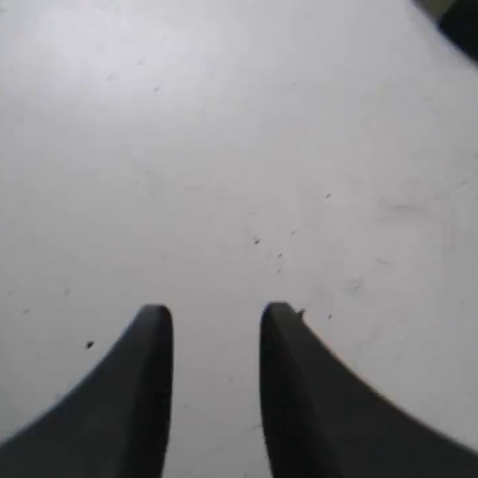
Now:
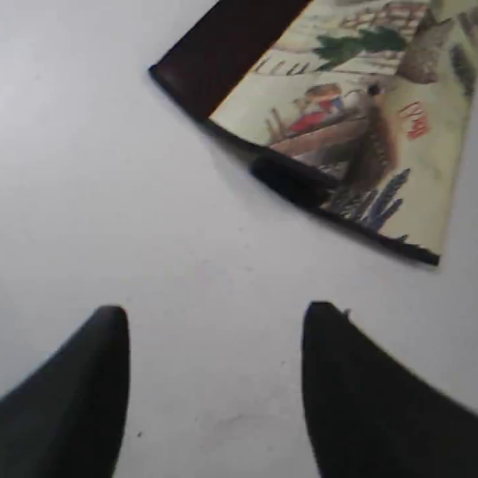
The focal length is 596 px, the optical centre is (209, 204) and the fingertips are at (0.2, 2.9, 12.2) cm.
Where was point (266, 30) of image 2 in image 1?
out of view
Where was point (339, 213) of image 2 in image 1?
out of view
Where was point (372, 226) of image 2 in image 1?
out of view
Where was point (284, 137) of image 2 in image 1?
out of view
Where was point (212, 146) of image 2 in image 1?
[410, 2]
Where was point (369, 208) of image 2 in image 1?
out of view
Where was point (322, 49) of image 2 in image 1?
out of view
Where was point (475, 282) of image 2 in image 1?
out of view
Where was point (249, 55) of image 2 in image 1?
out of view
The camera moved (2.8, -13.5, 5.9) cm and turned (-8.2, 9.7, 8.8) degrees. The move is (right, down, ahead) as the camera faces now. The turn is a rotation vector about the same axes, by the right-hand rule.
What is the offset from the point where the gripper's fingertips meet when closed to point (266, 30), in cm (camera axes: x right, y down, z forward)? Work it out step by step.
Same point in image 1: out of view, so can't triangulate
Estimated depth ≈ 25.0 cm
Right of the camera = (x - centre x) × depth / focal length = (266 - 209) × 25.0 / 596 = 2.4 cm
Down from the camera = (y - centre y) × depth / focal length = (30 - 204) × 25.0 / 596 = -7.3 cm
Offset = (right, down, depth) - fingertips = (2.4, -7.3, 25.0) - (0.2, 2.9, 12.2) = (2.2, -10.2, 12.8) cm
Is that point where the fingertips would close? no
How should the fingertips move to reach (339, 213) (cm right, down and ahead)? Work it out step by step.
Same point in image 1: out of view, so can't triangulate
Estimated depth ≈ 24.9 cm
Right of the camera = (x - centre x) × depth / focal length = (339 - 209) × 24.9 / 596 = 5.4 cm
Down from the camera = (y - centre y) × depth / focal length = (213 - 204) × 24.9 / 596 = 0.4 cm
Offset = (right, down, depth) - fingertips = (5.4, 0.4, 24.9) - (0.2, 2.9, 12.2) = (5.2, -2.5, 12.7) cm
Is that point where the fingertips would close? no
